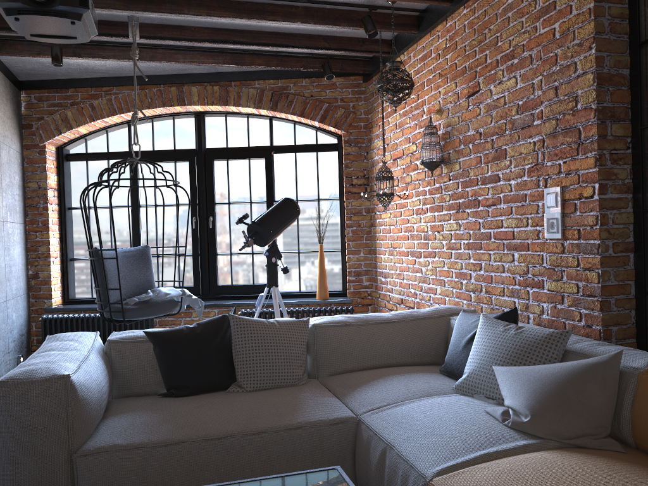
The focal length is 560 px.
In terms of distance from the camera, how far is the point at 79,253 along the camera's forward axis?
40305 millimetres

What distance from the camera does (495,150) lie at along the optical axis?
3.31 m

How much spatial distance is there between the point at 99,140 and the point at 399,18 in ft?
134

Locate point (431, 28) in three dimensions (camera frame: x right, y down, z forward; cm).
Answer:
(76, -154, 397)

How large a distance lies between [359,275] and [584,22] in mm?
3208

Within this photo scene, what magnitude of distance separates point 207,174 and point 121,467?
12.9ft

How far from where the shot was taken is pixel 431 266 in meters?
4.18

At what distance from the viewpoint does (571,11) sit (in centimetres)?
266

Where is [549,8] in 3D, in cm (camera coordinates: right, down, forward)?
(113, -119, 281)

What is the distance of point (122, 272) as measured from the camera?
409 cm

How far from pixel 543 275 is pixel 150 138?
42.1 metres

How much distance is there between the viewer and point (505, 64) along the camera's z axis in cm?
319

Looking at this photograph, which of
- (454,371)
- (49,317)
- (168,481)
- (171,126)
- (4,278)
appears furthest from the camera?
(171,126)

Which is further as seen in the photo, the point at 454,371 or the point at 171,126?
the point at 171,126

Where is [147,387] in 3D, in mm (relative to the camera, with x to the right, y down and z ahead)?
(-872, 695, 2768)

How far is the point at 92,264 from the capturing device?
156 inches

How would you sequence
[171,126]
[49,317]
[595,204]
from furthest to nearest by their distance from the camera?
[171,126], [49,317], [595,204]

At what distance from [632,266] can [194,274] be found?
415cm

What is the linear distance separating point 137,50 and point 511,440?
11.8ft

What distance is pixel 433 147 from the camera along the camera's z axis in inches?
152

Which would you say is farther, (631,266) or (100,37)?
(100,37)

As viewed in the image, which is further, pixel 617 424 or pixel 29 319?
pixel 29 319

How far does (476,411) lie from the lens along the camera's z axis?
85.2 inches
